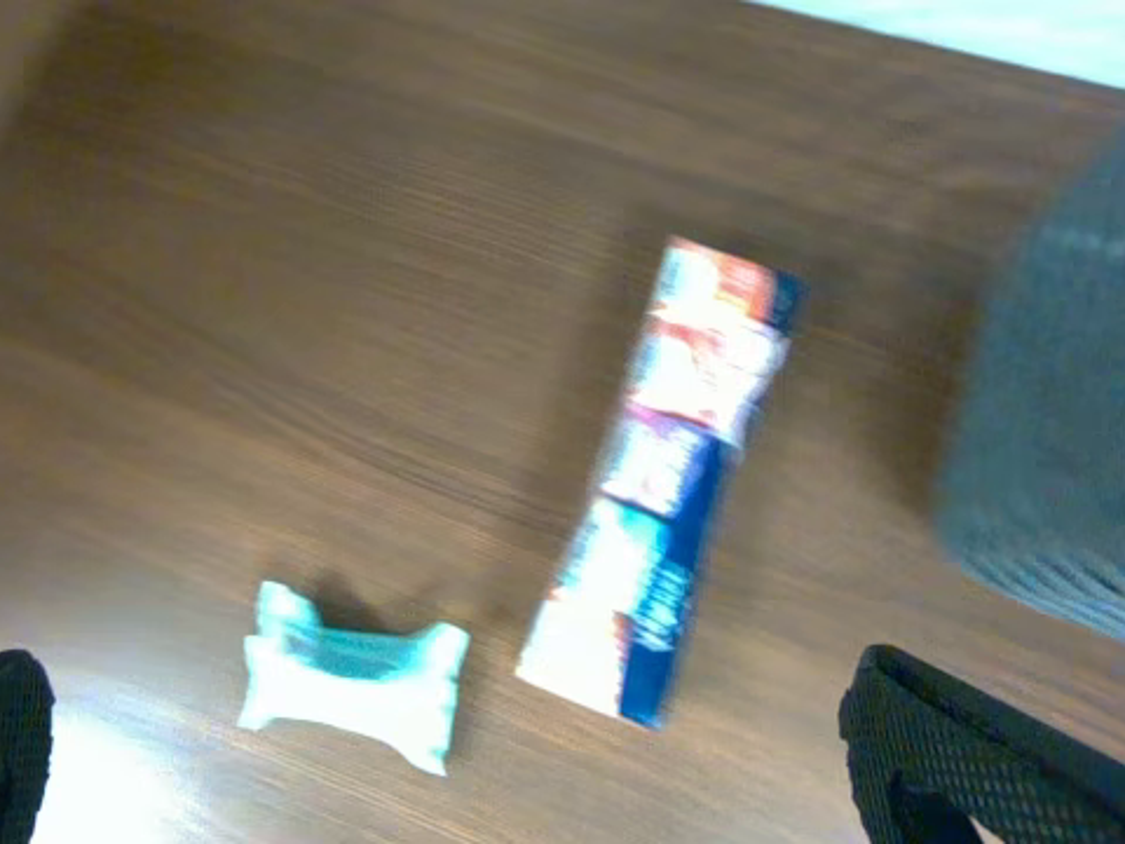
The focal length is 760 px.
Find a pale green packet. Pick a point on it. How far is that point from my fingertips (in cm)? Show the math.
Where the fingertips would meet: pixel (467, 694), depth ≈ 9.5 cm
Pale green packet: pixel (366, 683), depth ≈ 40.8 cm
Forward = object depth - fingertip depth = 40.8 - 9.5 = 31.3 cm
Right of the fingertips ≈ -5.7 cm
Down from the fingertips ≈ 10.5 cm
Straight-line distance = √(forward² + right² + down²) = √(31.3² + (-5.7)² + 10.5²) = 33.5 cm
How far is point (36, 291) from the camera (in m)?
0.55
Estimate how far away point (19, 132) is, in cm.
59.0
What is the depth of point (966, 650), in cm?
42.5
